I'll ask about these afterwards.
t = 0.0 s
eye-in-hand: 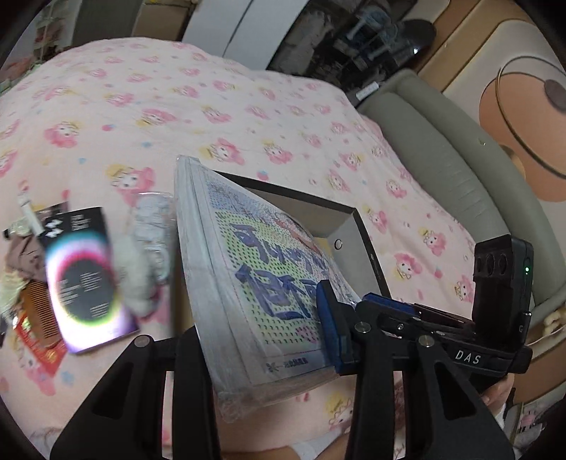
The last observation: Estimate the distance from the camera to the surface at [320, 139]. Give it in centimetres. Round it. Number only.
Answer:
70
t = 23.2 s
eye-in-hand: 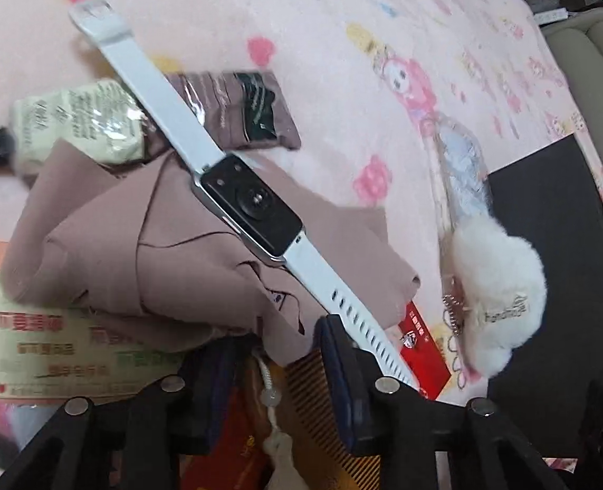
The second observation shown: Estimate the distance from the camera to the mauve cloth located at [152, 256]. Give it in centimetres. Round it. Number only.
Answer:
9
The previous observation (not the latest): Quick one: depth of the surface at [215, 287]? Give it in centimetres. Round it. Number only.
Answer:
9
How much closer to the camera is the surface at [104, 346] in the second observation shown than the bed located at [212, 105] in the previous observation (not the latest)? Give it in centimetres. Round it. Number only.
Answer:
44
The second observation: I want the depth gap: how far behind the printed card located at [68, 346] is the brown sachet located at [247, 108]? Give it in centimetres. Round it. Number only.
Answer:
5
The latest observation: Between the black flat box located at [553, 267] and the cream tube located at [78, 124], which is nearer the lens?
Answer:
cream tube
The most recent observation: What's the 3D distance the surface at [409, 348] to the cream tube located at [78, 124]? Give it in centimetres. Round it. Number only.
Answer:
18
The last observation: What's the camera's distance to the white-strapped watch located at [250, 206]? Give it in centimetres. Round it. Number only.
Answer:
11
